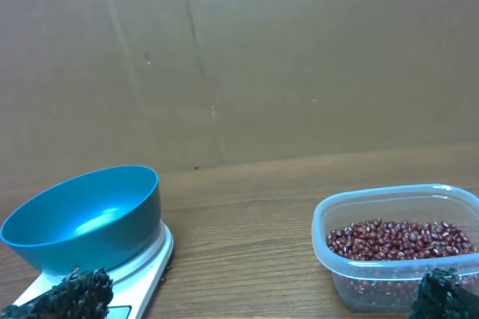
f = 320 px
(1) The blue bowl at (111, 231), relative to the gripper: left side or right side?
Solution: left
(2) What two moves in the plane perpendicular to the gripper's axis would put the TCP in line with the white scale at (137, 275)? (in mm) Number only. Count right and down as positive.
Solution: -143, 176
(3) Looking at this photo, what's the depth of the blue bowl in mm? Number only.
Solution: 309
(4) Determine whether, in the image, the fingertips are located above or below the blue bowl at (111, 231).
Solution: below
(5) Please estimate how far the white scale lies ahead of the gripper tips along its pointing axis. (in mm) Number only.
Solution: 195
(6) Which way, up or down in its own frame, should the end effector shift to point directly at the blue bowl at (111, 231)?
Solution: down
